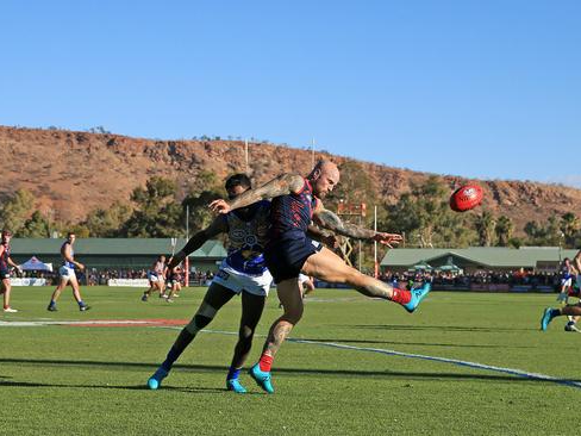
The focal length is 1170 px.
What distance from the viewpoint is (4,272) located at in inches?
1200

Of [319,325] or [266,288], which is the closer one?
[266,288]

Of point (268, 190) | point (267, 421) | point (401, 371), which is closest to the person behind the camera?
point (267, 421)

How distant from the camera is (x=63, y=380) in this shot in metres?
11.5

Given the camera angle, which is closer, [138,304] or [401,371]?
[401,371]

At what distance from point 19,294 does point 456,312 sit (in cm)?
2467

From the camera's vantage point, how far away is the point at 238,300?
145 feet

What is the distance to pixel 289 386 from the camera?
11.1m

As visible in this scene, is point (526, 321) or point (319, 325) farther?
point (526, 321)

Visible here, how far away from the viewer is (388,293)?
10520mm

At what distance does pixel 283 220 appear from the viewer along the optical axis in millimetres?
10446

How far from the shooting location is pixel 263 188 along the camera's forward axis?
1017 cm

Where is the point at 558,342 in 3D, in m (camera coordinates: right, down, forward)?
(4.41, 2.05, 19.25)

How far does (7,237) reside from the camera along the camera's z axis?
98.8 ft

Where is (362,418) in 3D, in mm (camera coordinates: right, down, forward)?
(542, 1511, 8786)

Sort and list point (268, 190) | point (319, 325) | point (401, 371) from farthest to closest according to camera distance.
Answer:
point (319, 325) → point (401, 371) → point (268, 190)

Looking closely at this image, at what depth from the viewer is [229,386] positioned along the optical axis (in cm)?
1076

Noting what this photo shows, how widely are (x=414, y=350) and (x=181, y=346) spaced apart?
254 inches

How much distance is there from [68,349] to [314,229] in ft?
20.6

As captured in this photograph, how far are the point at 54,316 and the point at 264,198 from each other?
61.9 ft

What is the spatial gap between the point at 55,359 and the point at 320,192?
5.12 m

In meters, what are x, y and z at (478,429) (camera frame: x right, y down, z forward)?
(1.33, 1.50, 8.29)

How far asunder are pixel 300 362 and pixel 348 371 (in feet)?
3.85
